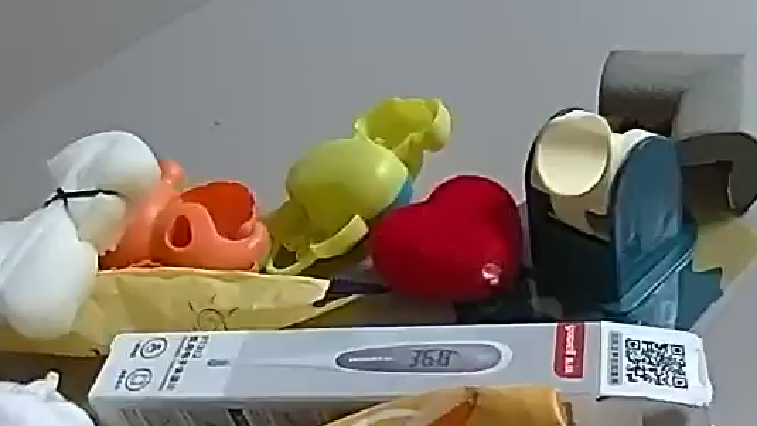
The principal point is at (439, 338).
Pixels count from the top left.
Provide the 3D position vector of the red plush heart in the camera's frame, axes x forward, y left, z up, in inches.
10.1, 0.0, 1.1
